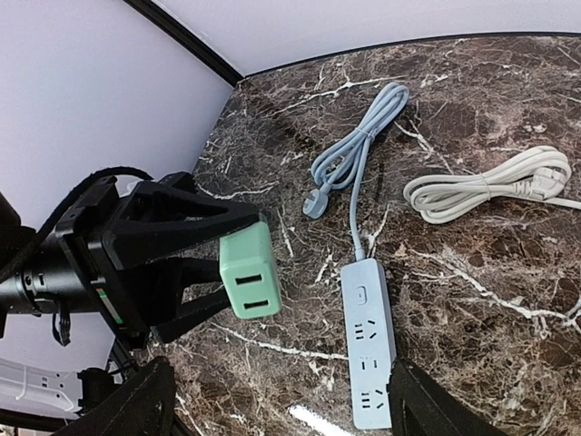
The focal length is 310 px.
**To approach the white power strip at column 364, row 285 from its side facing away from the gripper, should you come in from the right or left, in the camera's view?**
right

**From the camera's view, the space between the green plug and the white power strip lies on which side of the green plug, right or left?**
right

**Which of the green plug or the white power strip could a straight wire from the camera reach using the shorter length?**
the green plug

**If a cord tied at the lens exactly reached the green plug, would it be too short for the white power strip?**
yes

